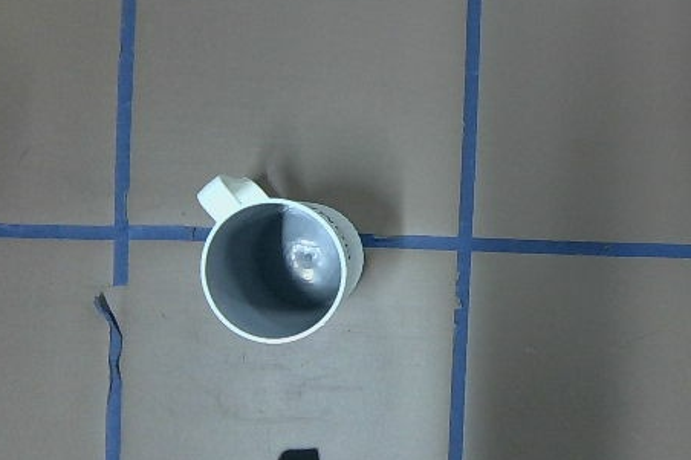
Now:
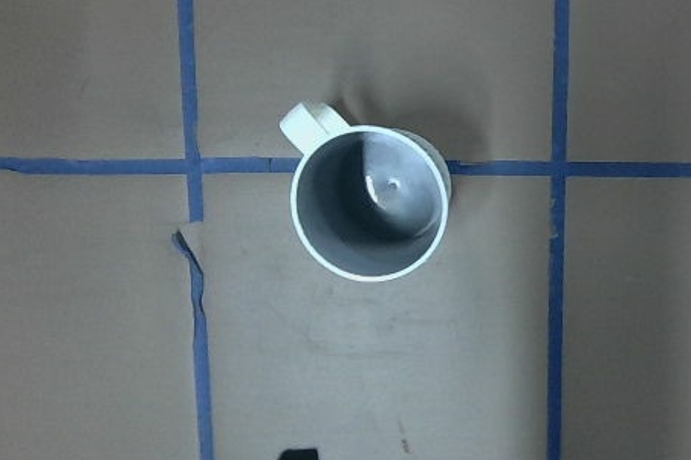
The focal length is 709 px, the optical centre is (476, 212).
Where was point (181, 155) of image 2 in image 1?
[109, 221]
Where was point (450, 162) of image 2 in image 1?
[364, 236]
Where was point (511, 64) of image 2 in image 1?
[422, 148]
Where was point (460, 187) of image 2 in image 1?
[373, 259]
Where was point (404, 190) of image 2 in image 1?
[319, 260]
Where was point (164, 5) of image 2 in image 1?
[105, 84]
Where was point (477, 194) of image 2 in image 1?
[389, 266]
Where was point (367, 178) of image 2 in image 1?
[286, 248]
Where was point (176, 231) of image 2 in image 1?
[99, 294]
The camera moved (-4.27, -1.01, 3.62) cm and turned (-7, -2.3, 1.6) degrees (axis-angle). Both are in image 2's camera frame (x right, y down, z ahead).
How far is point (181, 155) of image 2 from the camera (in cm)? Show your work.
Same point in image 1: (109, 221)
Lens distortion: small
Corrected for the turn = (109, 221) rotated by (7, 2.3, -1.6) degrees = (142, 144)
Parallax in x = 142 − 181 = -39 px
Pixels from centre = 142 − 476 = -334 px
Depth = (focal length × move right − pixels from centre × move ahead) ÷ parallax = (709 × (-4.27) − (-334) × 3.62) ÷ (-39) = (-3027.43 − (-1209.08)) ÷ (-39) = -1818.35 ÷ (-39) = 46.6 cm
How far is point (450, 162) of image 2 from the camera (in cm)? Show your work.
Same point in image 1: (364, 236)
Lens distortion: small
Corrected for the turn = (364, 236) rotated by (7, 2.3, -1.6) degrees = (392, 152)
Parallax in x = 392 − 450 = -58 px
Pixels from centre = 392 − 476 = -84 px
Depth = (focal length × move right − pixels from centre × move ahead) ÷ parallax = (709 × (-4.27) − (-84) × 3.62) ÷ (-58) = (-3027.43 − (-304.08)) ÷ (-58) = -2723.35 ÷ (-58) = 47.0 cm
